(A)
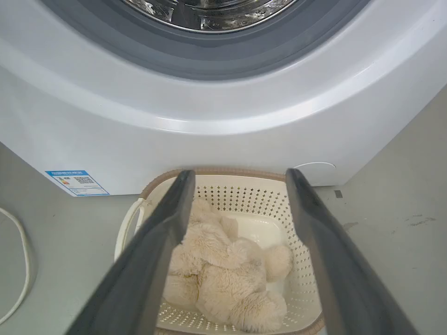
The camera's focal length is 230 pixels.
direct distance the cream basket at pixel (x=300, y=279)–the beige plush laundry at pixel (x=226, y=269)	14.4cm
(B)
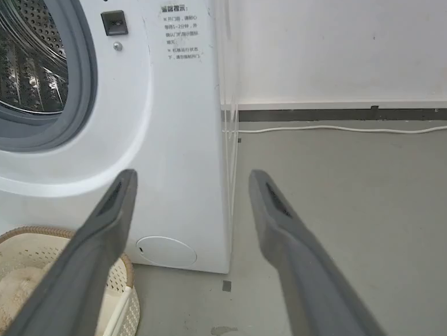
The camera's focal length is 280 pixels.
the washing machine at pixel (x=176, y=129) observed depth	30.9cm
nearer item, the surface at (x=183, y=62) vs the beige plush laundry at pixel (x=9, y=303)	the surface at (x=183, y=62)
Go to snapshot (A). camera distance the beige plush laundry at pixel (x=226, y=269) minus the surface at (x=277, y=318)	4.9cm
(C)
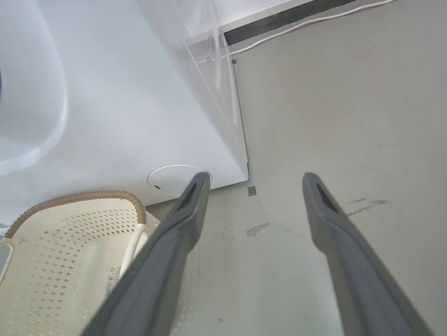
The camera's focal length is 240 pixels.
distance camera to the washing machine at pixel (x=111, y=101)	27.3cm
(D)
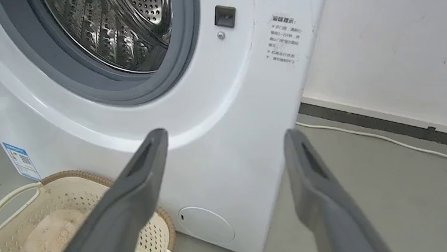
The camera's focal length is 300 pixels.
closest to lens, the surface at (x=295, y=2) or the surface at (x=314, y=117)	the surface at (x=295, y=2)
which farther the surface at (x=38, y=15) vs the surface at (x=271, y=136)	the surface at (x=38, y=15)
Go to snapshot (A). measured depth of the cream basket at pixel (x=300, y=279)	38.7cm
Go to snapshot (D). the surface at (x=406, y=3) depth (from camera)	68.6cm
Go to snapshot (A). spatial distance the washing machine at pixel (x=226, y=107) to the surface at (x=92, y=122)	17.7cm
